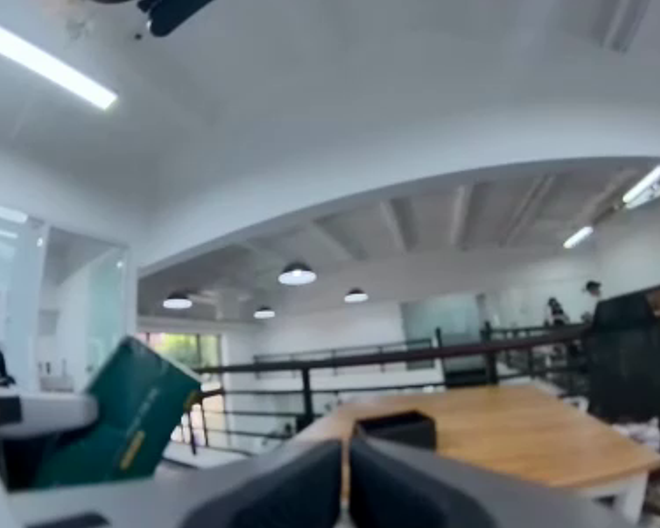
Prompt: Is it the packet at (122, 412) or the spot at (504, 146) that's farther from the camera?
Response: The spot at (504, 146) is deeper.

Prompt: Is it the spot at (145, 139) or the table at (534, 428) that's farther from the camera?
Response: The spot at (145, 139) is deeper.

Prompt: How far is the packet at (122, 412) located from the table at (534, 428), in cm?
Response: Estimated: 95.5 cm.

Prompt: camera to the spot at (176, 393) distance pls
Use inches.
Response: The camera is 7.9 in from the spot at (176, 393).

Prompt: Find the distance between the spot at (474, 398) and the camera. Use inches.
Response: Around 39.7 in.

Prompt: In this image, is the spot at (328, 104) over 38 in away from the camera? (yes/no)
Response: yes

